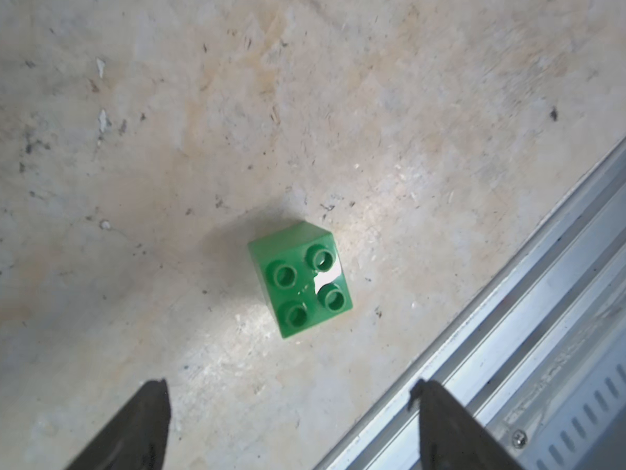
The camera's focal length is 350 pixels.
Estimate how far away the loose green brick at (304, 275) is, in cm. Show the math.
Real size ≈ 3.1 cm
Opposite edges: (265, 290), (340, 262)
Apparent size = √((340 - 265)² + (290 - 262)²) = 80 px
Depth = focal length · real size / apparent size = 350 · 3.1 / 80 = 13.6 cm
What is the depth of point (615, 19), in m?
0.214
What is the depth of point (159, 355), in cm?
16.0
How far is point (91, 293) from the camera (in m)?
0.152
